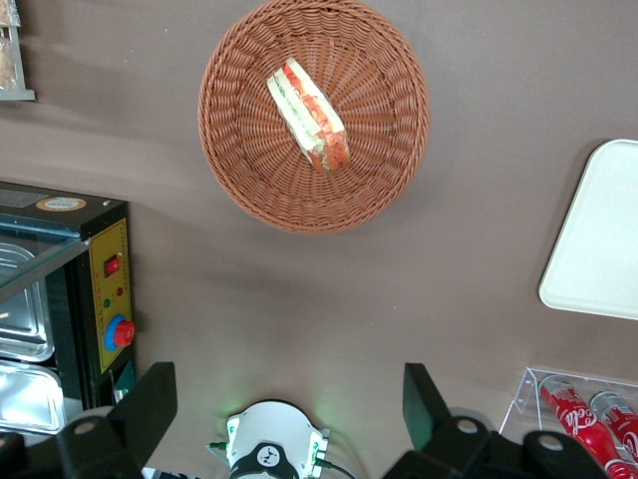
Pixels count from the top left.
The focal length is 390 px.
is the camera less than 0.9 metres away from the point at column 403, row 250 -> yep
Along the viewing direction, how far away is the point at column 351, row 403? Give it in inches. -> 28.8 inches
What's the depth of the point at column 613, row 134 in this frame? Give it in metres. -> 0.520 metres
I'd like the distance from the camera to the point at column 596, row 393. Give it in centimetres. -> 68.1 centimetres
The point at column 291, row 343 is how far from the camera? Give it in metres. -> 0.688 metres
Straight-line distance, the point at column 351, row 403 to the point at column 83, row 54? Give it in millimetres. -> 711 millimetres
